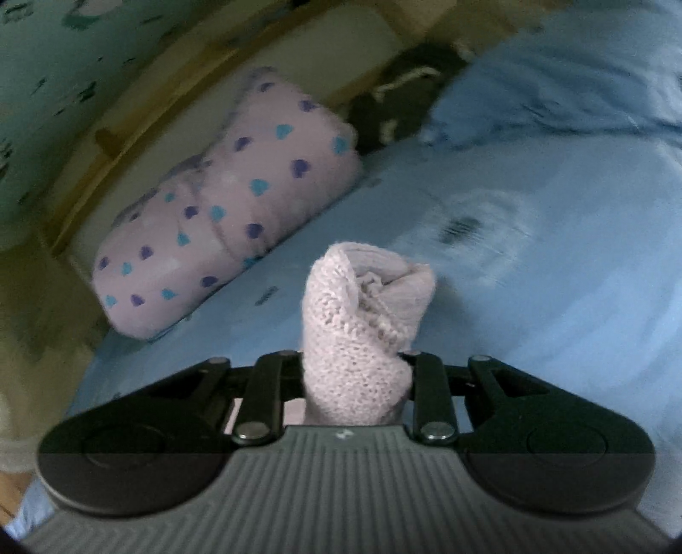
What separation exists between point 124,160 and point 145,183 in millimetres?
157

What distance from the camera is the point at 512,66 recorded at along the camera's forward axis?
1.421 ft

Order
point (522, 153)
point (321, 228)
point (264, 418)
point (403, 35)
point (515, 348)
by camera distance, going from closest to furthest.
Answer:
point (264, 418)
point (515, 348)
point (522, 153)
point (321, 228)
point (403, 35)

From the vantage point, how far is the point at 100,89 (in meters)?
0.74

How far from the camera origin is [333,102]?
118.3 centimetres

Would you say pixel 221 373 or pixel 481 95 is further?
pixel 481 95

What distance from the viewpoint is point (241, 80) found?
1095 mm

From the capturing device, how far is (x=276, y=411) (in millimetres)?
65

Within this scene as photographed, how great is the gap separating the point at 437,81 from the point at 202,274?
90.1cm

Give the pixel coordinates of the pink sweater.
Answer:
[362, 311]

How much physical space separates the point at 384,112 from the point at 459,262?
2.737 feet

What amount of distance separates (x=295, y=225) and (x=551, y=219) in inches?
23.97

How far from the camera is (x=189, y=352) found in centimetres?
58.6

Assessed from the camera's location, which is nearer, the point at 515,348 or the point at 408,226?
the point at 515,348

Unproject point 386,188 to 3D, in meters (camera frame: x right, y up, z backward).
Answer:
(0.083, 0.151, -0.641)

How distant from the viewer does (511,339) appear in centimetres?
19.2

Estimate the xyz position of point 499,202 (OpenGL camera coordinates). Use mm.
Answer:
(175, 67, -328)

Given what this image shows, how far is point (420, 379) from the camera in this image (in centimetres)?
8.1
